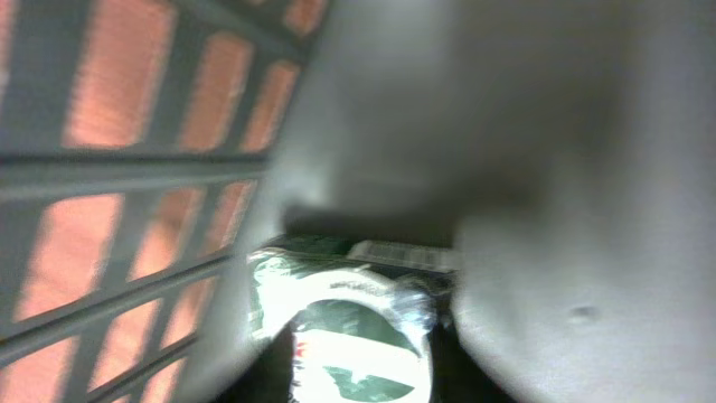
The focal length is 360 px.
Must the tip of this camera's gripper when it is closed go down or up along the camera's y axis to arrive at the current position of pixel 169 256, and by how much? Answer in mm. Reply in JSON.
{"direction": "up", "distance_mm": 19}

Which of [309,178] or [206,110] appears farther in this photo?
[309,178]

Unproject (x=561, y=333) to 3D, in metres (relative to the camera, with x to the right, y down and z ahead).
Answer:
(0.068, 0.044, 0.122)

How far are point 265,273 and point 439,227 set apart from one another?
0.059 meters

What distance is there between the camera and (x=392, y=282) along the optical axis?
10.0 cm

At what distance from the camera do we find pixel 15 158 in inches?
2.03

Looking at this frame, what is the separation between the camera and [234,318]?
0.472 feet

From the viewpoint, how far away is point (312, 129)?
127mm

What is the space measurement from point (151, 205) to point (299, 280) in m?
0.044

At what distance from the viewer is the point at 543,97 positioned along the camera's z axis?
0.113 meters

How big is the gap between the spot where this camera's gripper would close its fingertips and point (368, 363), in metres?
0.011

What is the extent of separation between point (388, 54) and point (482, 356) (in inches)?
4.30

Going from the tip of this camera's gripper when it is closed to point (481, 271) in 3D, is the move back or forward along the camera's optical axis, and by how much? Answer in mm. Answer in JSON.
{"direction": "forward", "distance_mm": 29}

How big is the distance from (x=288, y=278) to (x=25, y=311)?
0.059 meters

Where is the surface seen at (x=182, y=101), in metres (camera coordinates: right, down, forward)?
(-0.037, -0.021, 0.075)

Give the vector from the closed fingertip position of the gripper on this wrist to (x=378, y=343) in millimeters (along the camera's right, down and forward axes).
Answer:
(6, 4, 2)

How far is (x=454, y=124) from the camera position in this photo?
11.9cm

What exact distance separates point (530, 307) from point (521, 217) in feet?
0.102

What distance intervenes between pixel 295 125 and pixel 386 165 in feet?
0.112

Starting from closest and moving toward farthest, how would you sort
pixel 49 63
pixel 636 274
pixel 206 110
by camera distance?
pixel 49 63, pixel 206 110, pixel 636 274

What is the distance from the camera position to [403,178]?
0.408ft

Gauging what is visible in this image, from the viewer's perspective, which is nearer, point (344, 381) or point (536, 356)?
point (344, 381)

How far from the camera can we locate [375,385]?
99 mm

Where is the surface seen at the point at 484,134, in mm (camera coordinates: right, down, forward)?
(40, -22, 117)

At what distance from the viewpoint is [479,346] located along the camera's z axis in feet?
0.420

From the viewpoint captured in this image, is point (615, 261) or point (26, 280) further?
point (615, 261)

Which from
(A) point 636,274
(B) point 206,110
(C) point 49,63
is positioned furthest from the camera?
(A) point 636,274
